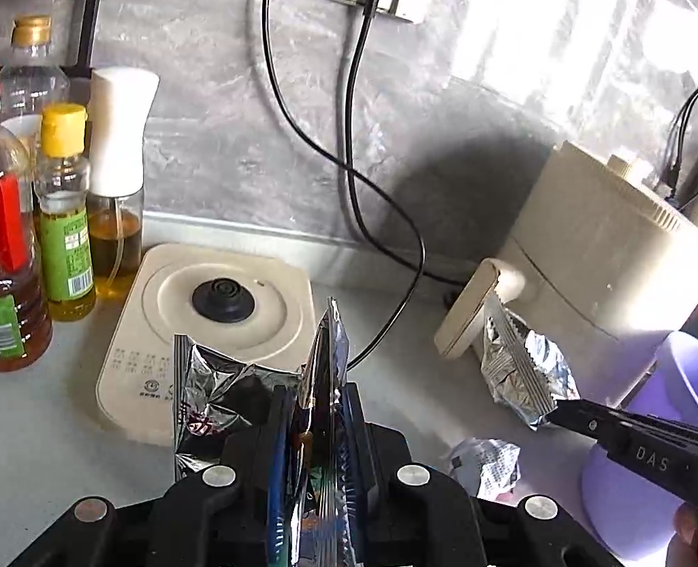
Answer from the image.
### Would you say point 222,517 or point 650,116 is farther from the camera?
point 650,116

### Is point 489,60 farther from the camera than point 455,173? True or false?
false

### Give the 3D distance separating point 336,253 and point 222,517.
around 40.8 cm

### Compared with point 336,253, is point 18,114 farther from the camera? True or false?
false

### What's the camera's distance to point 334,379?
around 11.4 cm

